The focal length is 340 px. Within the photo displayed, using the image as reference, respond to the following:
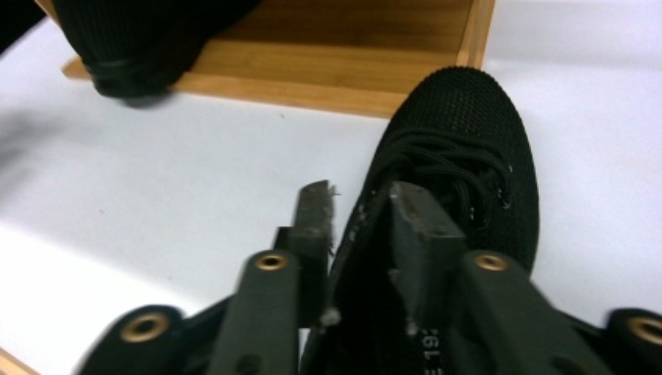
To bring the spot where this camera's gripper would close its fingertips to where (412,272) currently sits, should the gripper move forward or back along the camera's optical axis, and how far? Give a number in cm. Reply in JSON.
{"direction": "back", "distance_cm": 2.7}

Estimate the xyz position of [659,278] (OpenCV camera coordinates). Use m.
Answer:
(0.173, 0.048, 0.177)

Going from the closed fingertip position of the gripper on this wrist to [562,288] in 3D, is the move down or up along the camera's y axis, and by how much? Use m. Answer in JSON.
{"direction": "down", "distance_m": 0.049}

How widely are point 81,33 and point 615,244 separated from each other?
413 mm

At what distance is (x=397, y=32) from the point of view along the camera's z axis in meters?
0.319

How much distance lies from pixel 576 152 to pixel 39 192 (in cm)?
44.0

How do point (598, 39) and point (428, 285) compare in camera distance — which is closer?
point (428, 285)

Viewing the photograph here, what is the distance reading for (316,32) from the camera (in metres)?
0.345

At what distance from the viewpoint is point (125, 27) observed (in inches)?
11.46

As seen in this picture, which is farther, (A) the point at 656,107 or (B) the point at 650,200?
(A) the point at 656,107

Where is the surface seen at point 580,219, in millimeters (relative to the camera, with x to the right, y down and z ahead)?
(149, 19, 201)

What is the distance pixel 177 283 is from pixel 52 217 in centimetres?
15.1

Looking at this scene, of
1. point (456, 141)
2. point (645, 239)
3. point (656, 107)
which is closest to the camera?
point (456, 141)

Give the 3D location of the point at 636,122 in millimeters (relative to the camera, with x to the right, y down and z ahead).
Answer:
(205, -43, 226)

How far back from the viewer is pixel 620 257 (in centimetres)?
18.6

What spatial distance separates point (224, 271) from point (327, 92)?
0.548ft

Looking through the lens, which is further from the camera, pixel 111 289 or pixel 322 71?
pixel 322 71

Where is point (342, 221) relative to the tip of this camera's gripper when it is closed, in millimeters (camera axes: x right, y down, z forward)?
(0, 17, 119)

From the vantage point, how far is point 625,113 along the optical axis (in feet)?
0.759

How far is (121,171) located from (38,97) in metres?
0.202

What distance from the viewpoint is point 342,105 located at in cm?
28.3

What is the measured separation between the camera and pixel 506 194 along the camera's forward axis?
0.155m

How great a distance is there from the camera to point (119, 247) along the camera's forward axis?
0.259 m

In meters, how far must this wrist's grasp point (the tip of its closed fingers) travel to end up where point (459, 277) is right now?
0.045

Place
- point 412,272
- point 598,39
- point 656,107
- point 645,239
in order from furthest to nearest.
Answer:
point 598,39
point 656,107
point 645,239
point 412,272

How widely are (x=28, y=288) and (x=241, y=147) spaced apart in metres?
0.191

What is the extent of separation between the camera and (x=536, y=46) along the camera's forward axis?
280 mm
